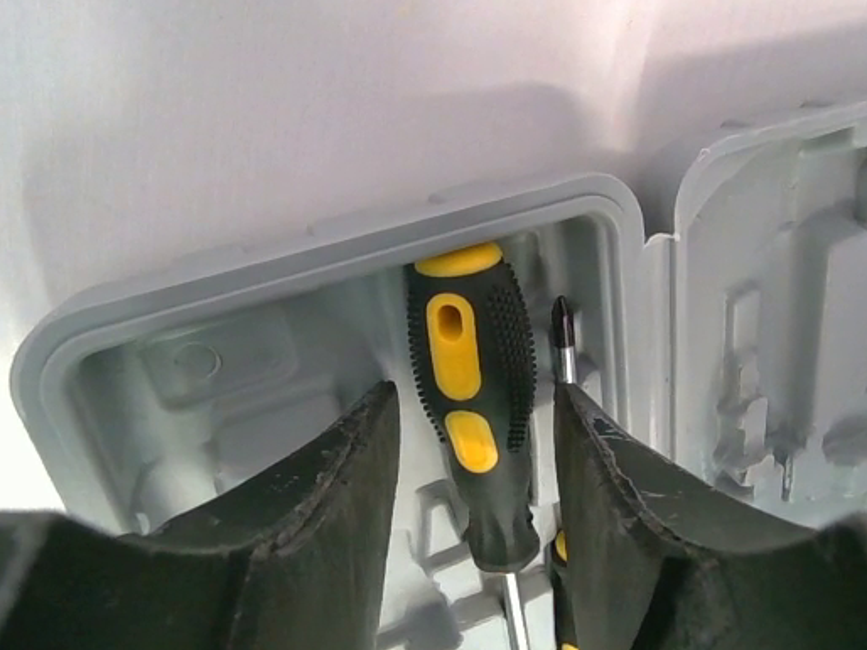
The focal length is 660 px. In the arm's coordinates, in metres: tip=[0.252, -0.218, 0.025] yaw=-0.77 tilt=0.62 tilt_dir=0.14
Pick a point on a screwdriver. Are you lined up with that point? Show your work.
Screwdriver: pixel (469, 326)
Going straight down, the gripper lands at: (474, 400)
Gap right in the picture ≈ -0.005 m
Gap up in the picture ≈ 0.024 m
Picture right, in the arm's axes = (cos(yaw), sin(yaw)) = (cos(-0.77), sin(-0.77)) = (0.718, -0.696)
Picture up, in the arm's axes = (-sin(yaw), cos(yaw)) = (0.696, 0.718)
Move = gap right × picture right + gap up × picture up = -0.005 × (0.718, -0.696) + 0.024 × (0.696, 0.718) = (0.013, 0.021) m
New position = tip + move = (0.252, -0.218) + (0.013, 0.021) = (0.265, -0.197) m
Distance to move = √(0.013² + 0.021²) = 0.025 m
Lined up (within 0.02 m)? 0.025 ≥ 0.02, so no
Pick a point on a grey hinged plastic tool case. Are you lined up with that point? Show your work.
Grey hinged plastic tool case: pixel (780, 299)
Going straight down, the gripper lands at: (474, 400)
Gap right in the picture ≈ 0.102 m
Gap up in the picture ≈ 0.006 m
Picture right, in the arm's axes = (cos(yaw), sin(yaw)) = (cos(-0.77), sin(-0.77)) = (0.718, -0.696)
Picture up, in the arm's axes = (-sin(yaw), cos(yaw)) = (0.696, 0.718)
Move = gap right × picture right + gap up × picture up = 0.102 × (0.718, -0.696) + 0.006 × (0.696, 0.718) = (0.077, -0.067) m
New position = tip + move = (0.252, -0.218) + (0.077, -0.067) = (0.329, -0.285) m
Distance to move = √(0.077² + (-0.067)²) = 0.102 m
Lined up (within 0.02 m)? 0.102 ≥ 0.02, so no
